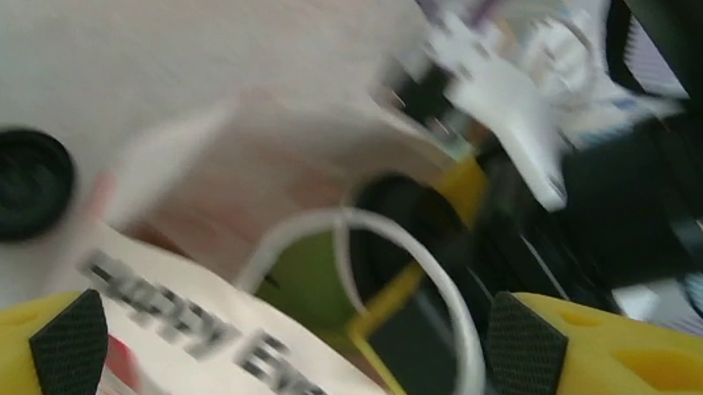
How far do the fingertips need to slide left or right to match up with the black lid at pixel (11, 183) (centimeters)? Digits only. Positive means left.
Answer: 22.4
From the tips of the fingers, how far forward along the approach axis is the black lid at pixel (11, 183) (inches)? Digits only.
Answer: 10.9
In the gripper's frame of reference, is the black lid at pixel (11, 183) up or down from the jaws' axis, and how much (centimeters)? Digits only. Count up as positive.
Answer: -14.6
